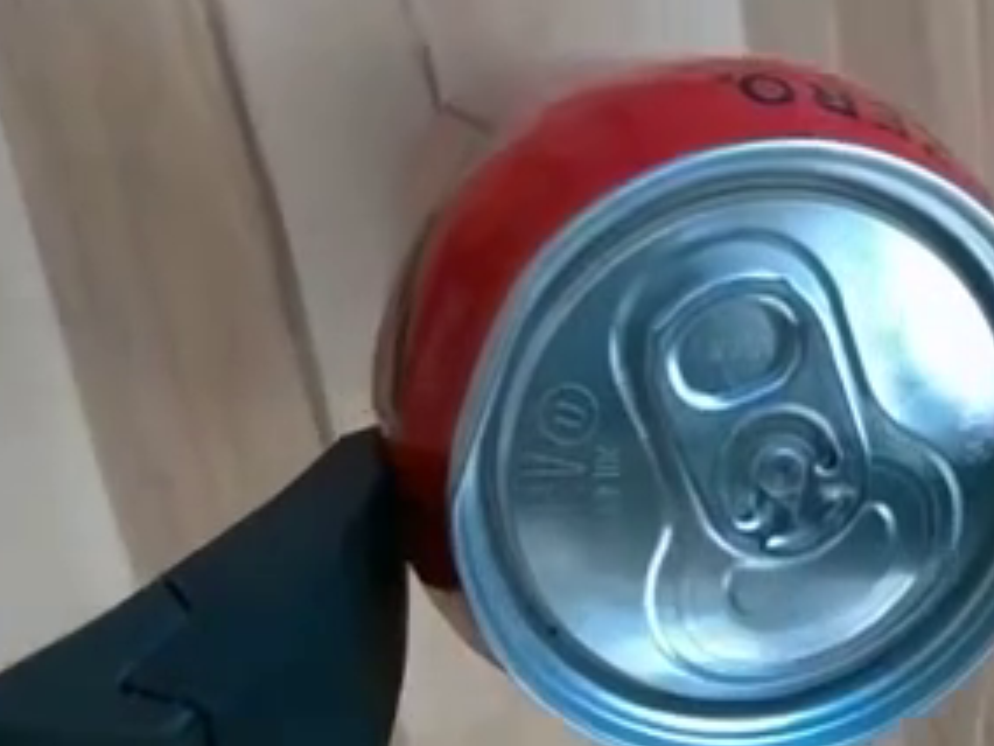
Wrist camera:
1. What's the minimum gripper opening that fits around the can in metres?
0.059m
2. In this picture, how far from the camera is the can in metres?
0.088m
